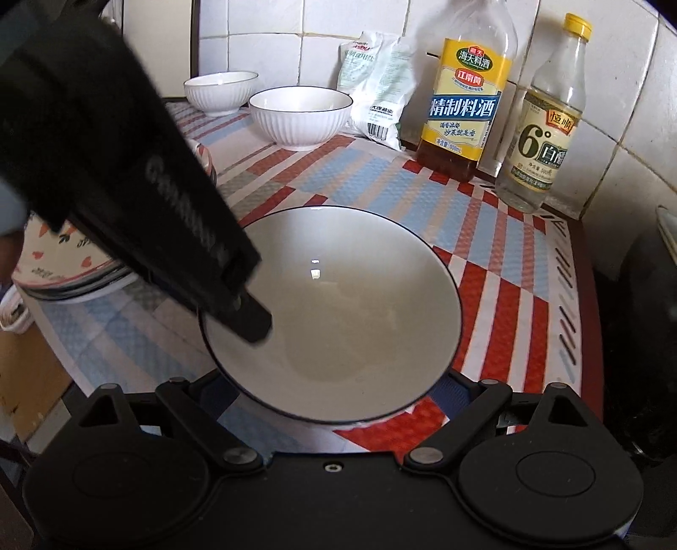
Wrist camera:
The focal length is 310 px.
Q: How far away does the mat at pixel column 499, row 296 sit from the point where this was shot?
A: 22.6 centimetres
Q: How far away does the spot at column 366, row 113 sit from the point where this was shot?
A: 33.9 centimetres
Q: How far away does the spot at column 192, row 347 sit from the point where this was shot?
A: 17.5 centimetres
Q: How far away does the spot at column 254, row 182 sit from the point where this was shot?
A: 28.9 centimetres
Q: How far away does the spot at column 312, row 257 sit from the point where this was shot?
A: 16.2 centimetres
